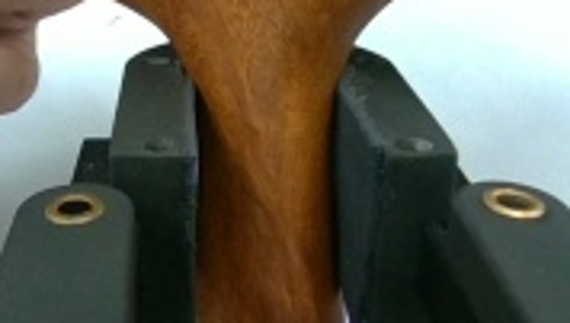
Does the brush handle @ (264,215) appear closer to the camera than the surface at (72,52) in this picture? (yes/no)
yes
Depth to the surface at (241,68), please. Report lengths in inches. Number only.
3.1
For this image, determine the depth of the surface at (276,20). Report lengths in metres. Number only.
0.078
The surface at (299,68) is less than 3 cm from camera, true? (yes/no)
no
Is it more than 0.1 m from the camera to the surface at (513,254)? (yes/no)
no
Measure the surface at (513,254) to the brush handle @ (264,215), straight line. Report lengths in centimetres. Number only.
2.6
